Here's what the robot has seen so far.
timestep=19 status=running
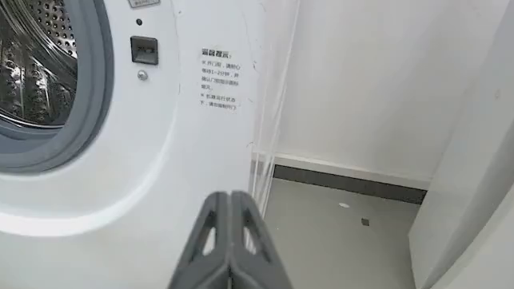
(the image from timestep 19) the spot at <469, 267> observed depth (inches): 22.7
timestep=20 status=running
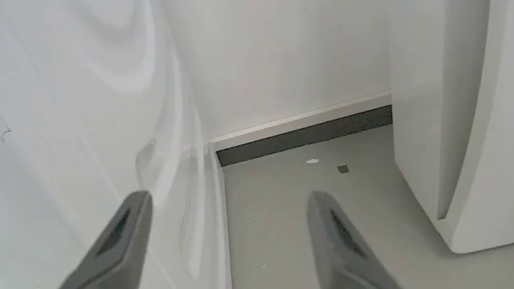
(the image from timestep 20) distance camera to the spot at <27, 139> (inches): 6.9
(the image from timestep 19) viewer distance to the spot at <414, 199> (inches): 37.1
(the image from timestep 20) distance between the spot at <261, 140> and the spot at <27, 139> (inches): 24.6
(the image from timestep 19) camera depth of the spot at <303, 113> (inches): 34.6
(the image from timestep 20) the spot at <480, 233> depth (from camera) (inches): 19.8
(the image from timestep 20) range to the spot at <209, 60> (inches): 27.2
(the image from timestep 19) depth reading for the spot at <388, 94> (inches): 32.7
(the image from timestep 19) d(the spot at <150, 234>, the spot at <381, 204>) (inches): 26.4
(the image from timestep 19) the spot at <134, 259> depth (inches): 17.4
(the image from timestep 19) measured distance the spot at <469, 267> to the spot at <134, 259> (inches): 18.6
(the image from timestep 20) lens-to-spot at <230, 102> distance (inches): 29.1
